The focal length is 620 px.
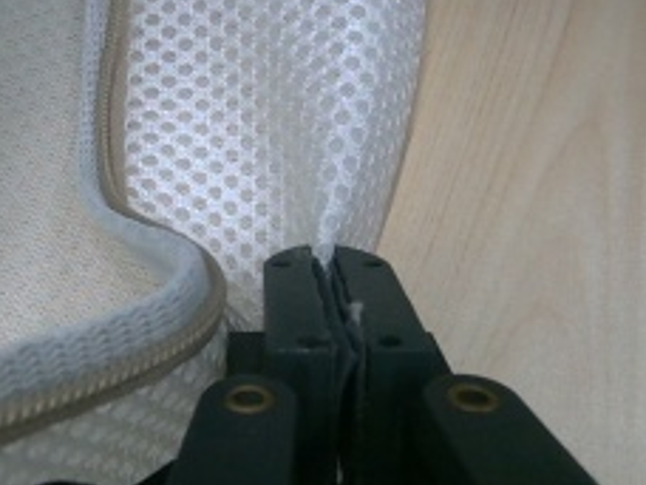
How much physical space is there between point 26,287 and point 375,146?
0.207ft

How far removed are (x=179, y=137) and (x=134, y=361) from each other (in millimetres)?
43

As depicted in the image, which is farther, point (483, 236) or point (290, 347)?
point (483, 236)

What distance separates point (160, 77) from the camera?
116mm

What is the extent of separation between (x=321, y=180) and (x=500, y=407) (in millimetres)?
51

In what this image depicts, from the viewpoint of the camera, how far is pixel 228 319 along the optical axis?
9.7 centimetres

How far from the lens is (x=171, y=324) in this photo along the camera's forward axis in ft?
0.303

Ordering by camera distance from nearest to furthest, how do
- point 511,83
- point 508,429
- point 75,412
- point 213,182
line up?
point 508,429, point 75,412, point 213,182, point 511,83

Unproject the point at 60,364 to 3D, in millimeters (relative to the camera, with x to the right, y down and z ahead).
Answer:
(-38, 18, 86)

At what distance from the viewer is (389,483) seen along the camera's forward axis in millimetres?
76

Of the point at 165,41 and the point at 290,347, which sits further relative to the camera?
the point at 165,41

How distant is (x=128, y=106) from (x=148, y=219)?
0.082 ft

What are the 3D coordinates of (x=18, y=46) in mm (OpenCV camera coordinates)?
(-58, -37, 113)

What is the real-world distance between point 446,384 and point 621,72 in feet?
0.357

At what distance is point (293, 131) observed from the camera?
11.2 centimetres

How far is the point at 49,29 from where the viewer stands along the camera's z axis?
0.382ft

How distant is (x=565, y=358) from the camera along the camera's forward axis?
121 mm

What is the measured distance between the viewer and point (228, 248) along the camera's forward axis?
0.330 feet

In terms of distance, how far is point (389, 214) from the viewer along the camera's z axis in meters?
0.110

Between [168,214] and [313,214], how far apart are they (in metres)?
0.024

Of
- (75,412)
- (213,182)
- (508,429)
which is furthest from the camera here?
(213,182)

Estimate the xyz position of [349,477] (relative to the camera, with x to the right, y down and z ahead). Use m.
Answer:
(0.003, 0.031, 0.080)

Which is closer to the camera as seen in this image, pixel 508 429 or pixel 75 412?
pixel 508 429
